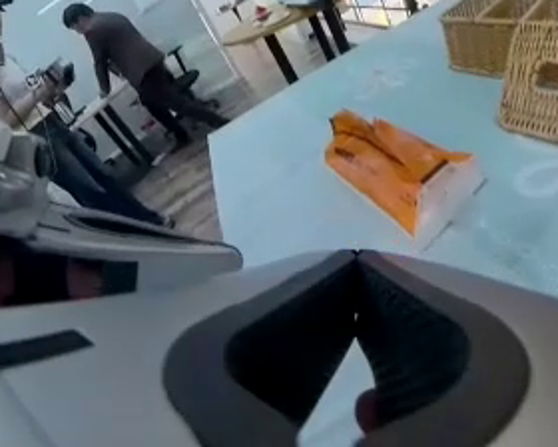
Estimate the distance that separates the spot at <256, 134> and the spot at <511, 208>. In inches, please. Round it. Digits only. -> 17
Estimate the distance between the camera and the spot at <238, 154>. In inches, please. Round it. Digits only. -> 21
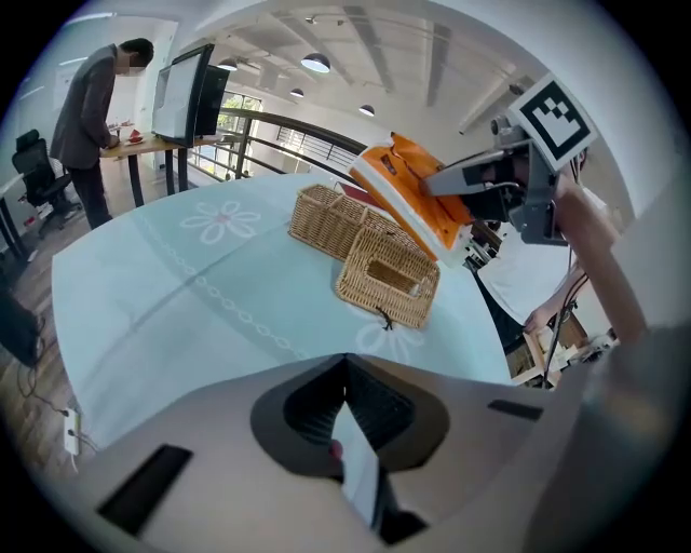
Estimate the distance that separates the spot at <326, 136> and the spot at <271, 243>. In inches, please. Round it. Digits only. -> 40
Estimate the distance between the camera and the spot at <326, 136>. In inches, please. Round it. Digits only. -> 34
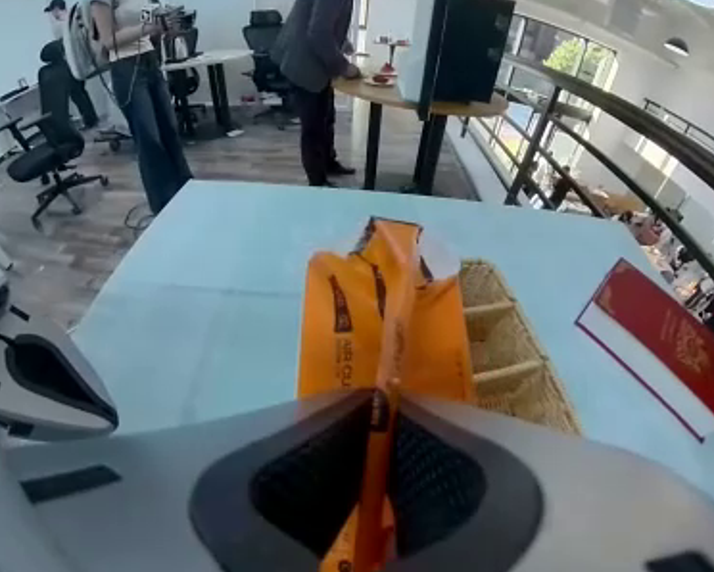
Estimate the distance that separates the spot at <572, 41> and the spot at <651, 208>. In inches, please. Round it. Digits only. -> 204
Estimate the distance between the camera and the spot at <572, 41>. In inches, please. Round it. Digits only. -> 119
